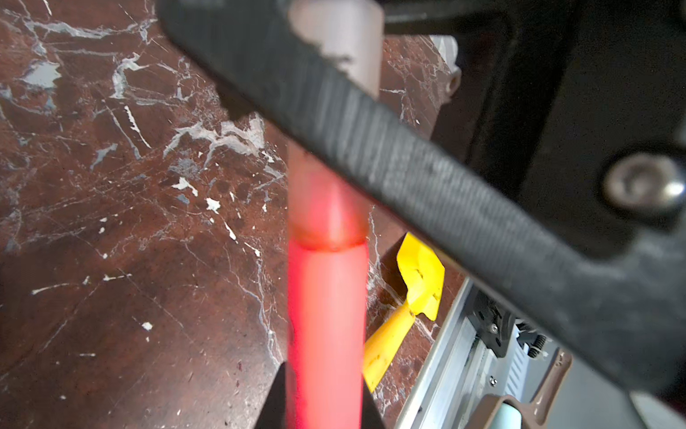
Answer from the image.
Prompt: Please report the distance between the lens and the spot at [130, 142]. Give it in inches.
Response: 7.5 in

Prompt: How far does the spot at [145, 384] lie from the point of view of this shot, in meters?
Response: 0.161 m

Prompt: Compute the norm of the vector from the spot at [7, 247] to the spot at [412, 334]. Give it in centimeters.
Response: 29.6 cm

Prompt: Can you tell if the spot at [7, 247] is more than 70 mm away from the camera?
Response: Yes

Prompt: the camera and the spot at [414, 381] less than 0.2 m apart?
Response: No

